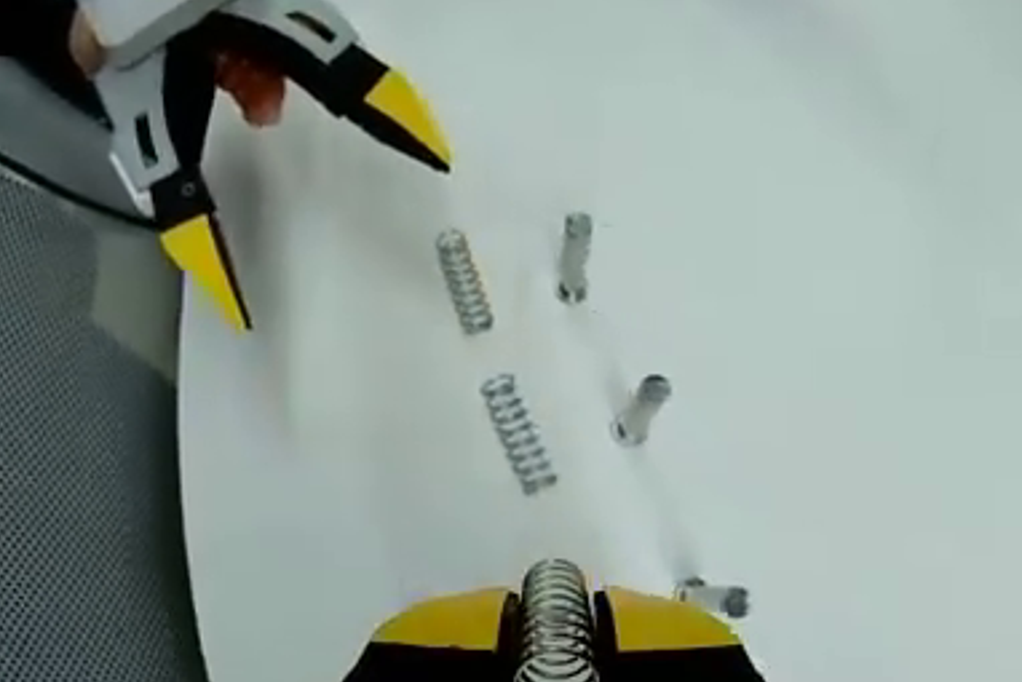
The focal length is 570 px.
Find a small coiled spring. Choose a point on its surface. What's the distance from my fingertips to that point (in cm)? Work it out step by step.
Where the fingertips would meet: pixel (549, 611), depth ≈ 12.5 cm
Small coiled spring: pixel (523, 442), depth ≈ 24.7 cm
Ahead = object depth − fingertip depth = 24.7 − 12.5 = 12.2 cm
Right of the fingertips ≈ -0.8 cm
Down from the fingertips ≈ -2.2 cm
Distance = √(ahead² + right² + down²) = √(12.2² + (-0.8)² + (-2.2)²) = 12.4 cm
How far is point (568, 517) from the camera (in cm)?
23.4
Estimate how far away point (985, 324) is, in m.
0.271
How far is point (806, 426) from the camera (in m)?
0.248
